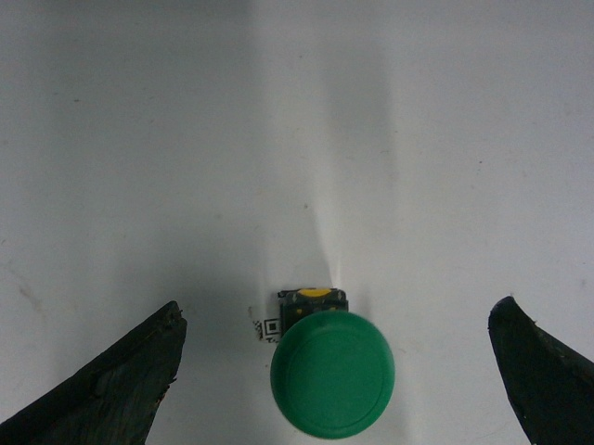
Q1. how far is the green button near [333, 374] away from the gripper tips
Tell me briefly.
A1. The straight-line distance between the gripper tips and the green button near [333, 374] is 0.02 m.

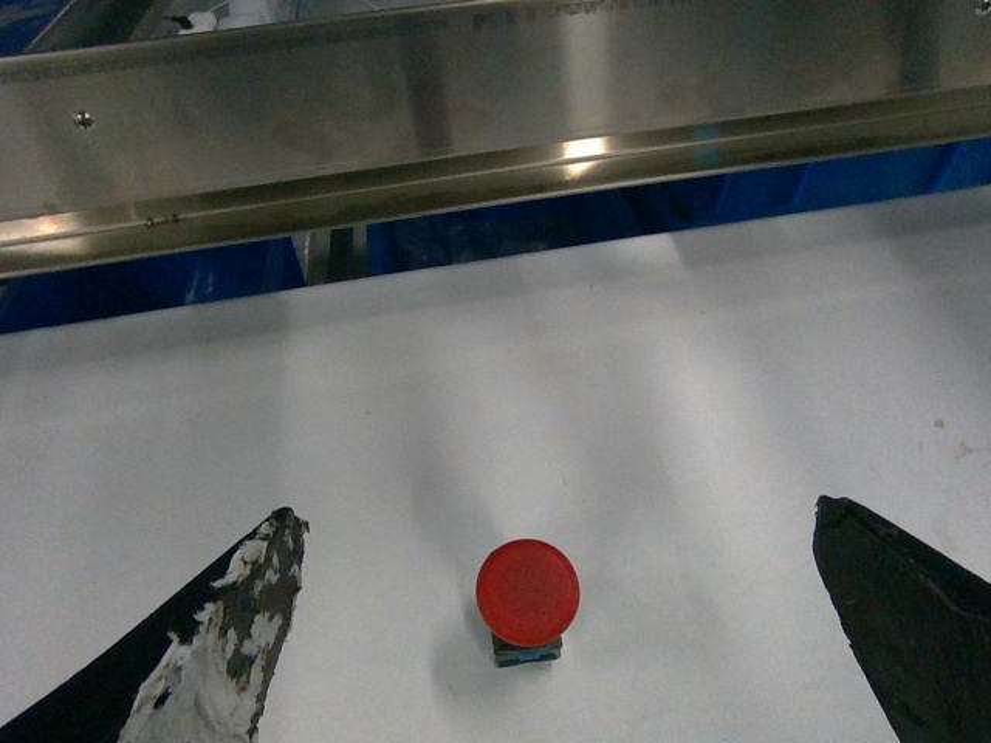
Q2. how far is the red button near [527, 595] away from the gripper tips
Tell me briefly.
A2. The straight-line distance between the gripper tips and the red button near [527, 595] is 0.14 m.

